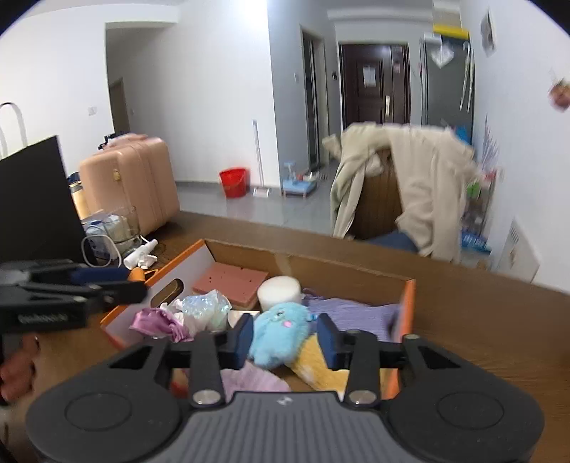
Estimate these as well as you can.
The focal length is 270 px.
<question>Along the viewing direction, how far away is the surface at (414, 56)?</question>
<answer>289.7 centimetres</answer>
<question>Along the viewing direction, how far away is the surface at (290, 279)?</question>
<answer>37.7 centimetres</answer>
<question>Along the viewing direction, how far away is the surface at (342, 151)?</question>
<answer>95.3 centimetres</answer>
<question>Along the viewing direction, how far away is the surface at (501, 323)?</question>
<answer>29.4 centimetres</answer>
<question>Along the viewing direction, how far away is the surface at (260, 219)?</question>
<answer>241.6 centimetres</answer>
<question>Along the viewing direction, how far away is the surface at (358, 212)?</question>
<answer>98.2 centimetres</answer>
